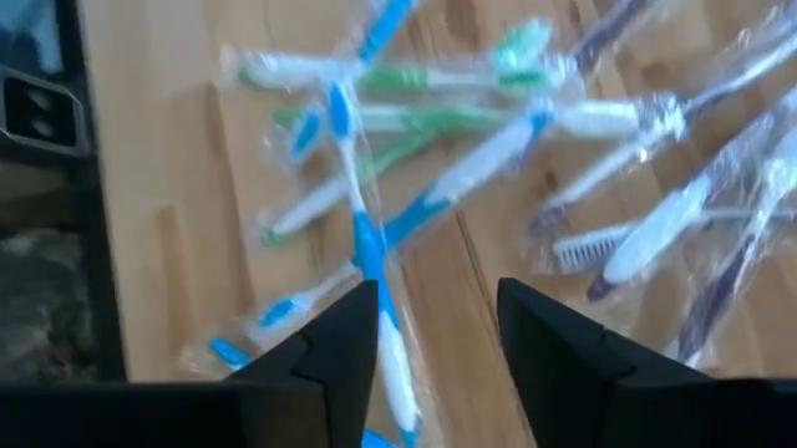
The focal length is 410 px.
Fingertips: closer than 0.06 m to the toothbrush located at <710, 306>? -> No.
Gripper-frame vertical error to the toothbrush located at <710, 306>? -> Down: 0.038 m.
